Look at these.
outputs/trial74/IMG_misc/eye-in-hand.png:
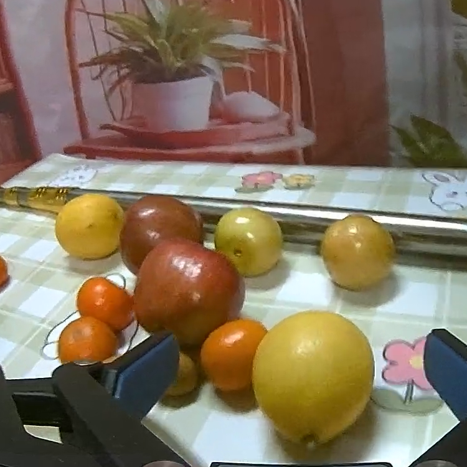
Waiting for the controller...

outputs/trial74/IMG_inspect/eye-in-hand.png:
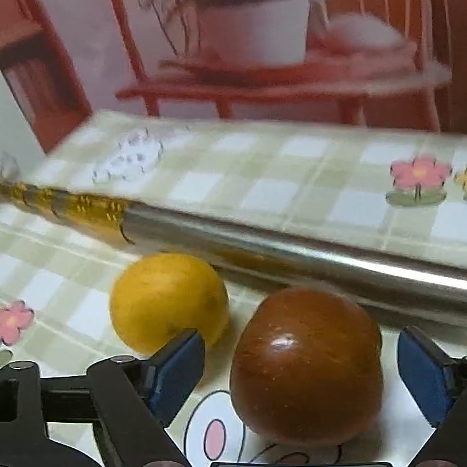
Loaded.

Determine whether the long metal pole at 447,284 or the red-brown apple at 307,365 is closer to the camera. The red-brown apple.
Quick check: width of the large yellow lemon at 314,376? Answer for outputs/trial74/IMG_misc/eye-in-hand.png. 5.6 cm.
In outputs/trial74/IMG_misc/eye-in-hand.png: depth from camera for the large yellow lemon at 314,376 18.4 cm.
